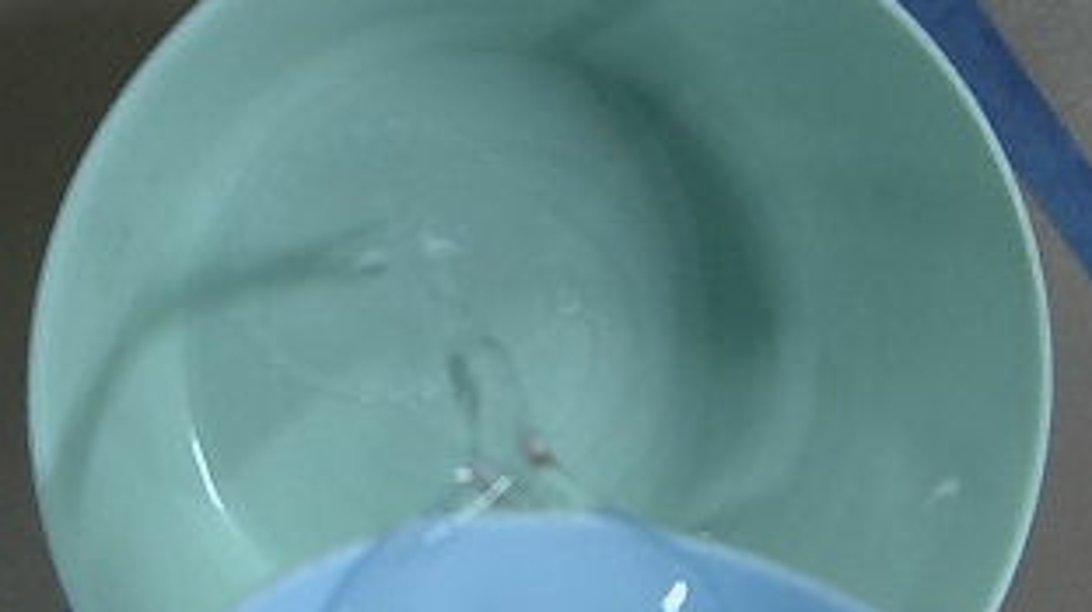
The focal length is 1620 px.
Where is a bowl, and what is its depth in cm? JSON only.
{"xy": [572, 166], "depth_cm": 22.1}
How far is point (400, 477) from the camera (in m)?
0.221
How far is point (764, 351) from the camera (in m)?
0.223
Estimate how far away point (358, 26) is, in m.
0.205
